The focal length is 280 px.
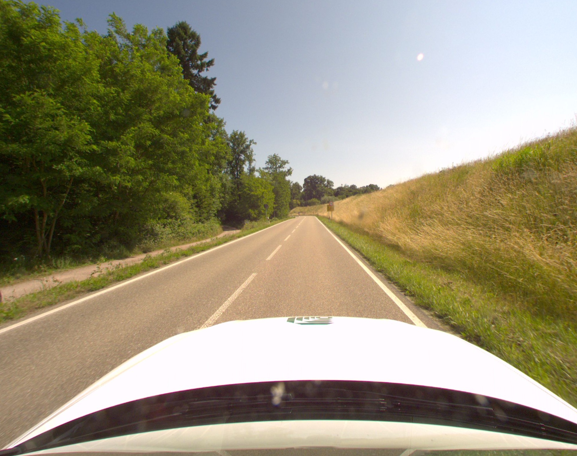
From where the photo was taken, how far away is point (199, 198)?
37.1 meters

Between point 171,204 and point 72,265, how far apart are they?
15.1 metres

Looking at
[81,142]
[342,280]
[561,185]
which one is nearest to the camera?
[342,280]

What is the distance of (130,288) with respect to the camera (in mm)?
6179

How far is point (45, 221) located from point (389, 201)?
2160cm

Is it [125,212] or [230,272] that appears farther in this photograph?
[125,212]

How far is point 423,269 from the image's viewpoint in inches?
259

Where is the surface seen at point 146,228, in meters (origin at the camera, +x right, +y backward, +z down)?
(-10.28, -21.17, 0.01)

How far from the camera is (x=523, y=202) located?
757 centimetres

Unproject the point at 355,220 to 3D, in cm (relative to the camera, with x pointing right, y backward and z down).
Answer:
(574, -2352, -66)

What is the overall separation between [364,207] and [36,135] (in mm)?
26225

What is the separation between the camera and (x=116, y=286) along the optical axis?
641 centimetres

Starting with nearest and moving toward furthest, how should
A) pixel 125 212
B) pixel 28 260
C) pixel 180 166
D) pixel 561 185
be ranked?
pixel 561 185, pixel 28 260, pixel 125 212, pixel 180 166

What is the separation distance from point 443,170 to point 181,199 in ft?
74.0

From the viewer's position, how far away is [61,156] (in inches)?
427

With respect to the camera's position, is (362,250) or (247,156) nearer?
(362,250)

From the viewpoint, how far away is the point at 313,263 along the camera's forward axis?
8.33m

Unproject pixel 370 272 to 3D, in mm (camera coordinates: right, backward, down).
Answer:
(2064, -6937, 1075)

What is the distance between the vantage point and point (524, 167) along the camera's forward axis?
396 inches

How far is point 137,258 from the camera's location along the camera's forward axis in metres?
15.8

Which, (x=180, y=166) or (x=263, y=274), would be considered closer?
(x=263, y=274)

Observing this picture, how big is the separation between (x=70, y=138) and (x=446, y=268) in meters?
12.9

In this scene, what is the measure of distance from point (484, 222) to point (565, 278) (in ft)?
12.3
